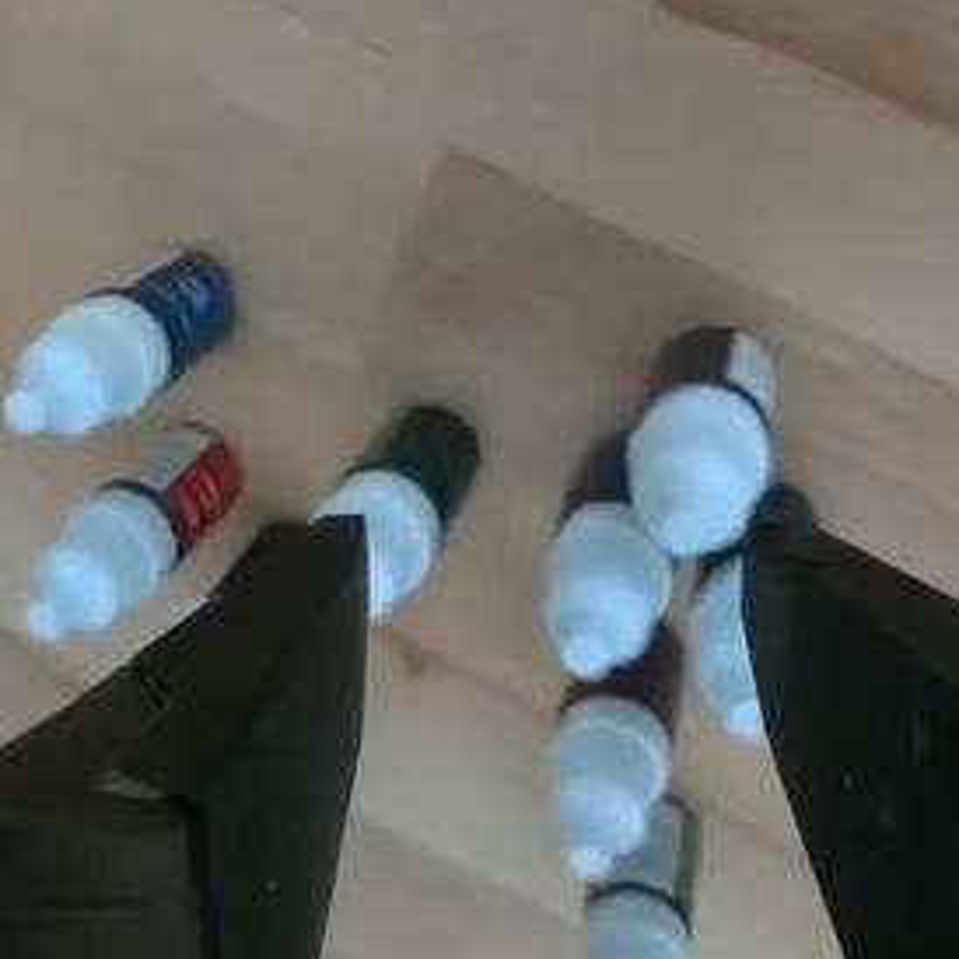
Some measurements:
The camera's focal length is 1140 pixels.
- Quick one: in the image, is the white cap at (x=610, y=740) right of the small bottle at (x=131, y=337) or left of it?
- right
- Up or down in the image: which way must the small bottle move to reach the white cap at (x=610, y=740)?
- down
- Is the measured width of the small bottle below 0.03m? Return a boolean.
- true
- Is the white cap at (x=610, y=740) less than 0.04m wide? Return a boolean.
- true
